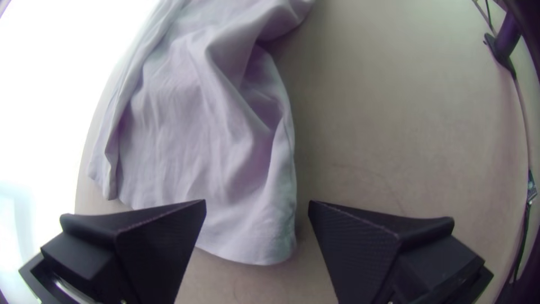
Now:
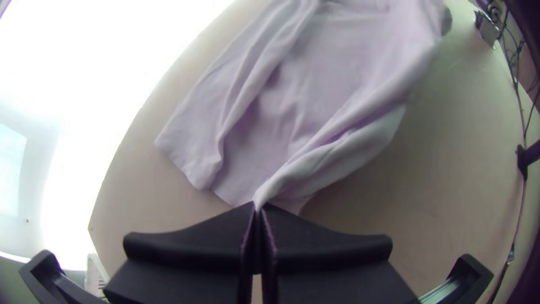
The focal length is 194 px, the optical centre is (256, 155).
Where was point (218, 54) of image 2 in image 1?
[121, 76]
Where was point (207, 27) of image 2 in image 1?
[119, 55]
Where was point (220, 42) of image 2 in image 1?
[123, 64]
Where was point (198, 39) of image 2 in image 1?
[112, 69]
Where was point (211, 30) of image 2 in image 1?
[120, 56]
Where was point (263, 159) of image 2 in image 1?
[139, 155]
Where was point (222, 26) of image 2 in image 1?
[127, 49]
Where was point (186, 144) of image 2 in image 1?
[103, 164]
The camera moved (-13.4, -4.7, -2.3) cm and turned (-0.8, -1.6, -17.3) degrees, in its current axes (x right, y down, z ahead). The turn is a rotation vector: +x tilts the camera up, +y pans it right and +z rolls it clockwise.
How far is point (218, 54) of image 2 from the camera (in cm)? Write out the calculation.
In image 1: (121, 76)
Lens distortion: too large to triangulate
Depth: about 32.7 cm
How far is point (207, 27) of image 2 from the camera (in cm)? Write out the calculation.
In image 1: (119, 55)
Lens distortion: too large to triangulate
Depth: about 39.0 cm
